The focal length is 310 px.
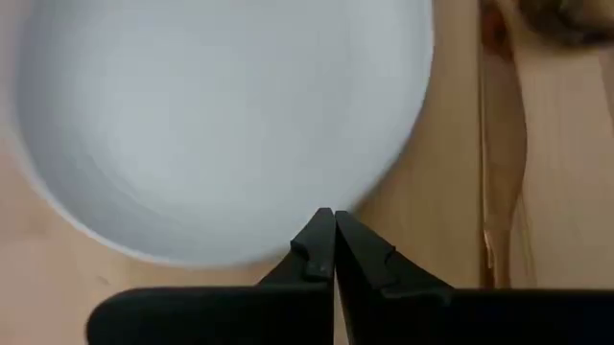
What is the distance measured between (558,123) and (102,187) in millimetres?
214

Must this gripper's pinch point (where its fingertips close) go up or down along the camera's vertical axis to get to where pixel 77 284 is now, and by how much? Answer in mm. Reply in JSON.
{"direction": "down", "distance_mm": 35}

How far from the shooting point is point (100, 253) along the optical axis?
15.3 cm

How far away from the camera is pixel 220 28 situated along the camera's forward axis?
15.8 centimetres

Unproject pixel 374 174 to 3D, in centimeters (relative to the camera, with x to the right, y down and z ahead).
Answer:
(2.8, 0.0, 13.6)

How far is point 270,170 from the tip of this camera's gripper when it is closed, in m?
0.050

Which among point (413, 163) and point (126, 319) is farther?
point (413, 163)

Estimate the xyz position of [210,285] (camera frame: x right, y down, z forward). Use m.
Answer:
(-0.048, 0.053, 0.151)

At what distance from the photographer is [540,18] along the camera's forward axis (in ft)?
0.469

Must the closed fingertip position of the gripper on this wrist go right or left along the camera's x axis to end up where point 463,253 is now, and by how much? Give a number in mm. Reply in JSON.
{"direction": "right", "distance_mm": 58}

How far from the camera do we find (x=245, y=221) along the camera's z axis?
5.56 inches

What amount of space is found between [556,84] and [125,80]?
0.688 feet

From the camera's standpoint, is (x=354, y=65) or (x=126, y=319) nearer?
(x=126, y=319)

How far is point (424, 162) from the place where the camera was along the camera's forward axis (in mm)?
143

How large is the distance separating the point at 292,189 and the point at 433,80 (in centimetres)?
8.5

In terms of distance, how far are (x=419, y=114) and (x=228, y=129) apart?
91 mm

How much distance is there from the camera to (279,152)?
0.145 meters

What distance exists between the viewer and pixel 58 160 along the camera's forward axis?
0.479ft

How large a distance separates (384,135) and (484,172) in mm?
49

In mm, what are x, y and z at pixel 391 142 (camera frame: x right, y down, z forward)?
(36, -15, 137)

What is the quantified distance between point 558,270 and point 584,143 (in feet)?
0.190

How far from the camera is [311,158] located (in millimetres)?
144

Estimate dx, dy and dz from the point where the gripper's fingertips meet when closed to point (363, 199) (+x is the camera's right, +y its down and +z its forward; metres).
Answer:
(0.014, -0.008, 0.033)

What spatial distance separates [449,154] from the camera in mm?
143

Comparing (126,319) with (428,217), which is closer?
(126,319)
